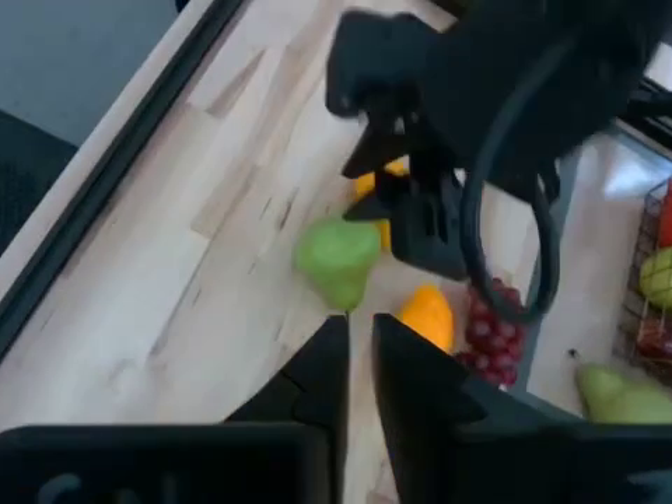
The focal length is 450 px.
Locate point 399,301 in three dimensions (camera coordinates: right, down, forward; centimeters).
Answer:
(6.3, 5.0, 45.6)

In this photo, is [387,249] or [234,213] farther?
[387,249]

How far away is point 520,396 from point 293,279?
0.862 feet

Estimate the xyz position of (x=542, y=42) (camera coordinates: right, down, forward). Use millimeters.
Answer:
(66, -67, 148)

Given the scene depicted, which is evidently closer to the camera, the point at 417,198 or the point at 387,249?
the point at 417,198

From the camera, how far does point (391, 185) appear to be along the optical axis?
0.883ft

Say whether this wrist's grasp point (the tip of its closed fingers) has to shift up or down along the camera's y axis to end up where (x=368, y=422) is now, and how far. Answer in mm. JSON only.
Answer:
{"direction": "down", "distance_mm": 135}

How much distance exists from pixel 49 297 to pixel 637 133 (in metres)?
0.734

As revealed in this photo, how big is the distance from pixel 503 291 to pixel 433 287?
73mm

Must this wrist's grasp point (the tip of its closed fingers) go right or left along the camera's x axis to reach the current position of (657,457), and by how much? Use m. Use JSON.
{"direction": "right", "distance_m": 0.020}

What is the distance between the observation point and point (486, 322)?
1.448 feet

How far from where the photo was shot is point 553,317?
510 mm

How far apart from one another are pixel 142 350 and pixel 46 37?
1.307m

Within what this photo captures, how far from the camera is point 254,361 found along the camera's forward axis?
1.299 feet

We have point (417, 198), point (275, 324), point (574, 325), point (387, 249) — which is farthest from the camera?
point (574, 325)

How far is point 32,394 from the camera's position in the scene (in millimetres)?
337

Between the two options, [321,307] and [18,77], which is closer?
[321,307]

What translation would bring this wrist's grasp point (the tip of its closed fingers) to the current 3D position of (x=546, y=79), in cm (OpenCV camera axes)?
(6.4, -7.7, 4.2)

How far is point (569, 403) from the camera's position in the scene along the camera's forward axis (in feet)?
1.589

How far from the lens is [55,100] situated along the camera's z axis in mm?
1213

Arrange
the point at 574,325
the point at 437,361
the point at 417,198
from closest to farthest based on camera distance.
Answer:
the point at 437,361 < the point at 417,198 < the point at 574,325

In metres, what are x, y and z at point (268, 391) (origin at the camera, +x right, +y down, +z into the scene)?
(-0.010, 0.021, 0.068)

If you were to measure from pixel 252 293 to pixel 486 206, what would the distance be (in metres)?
0.285

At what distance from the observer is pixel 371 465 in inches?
15.89

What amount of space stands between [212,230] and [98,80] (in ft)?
3.681

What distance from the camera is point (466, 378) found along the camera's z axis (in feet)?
0.240

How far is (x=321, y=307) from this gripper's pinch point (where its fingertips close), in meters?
0.322
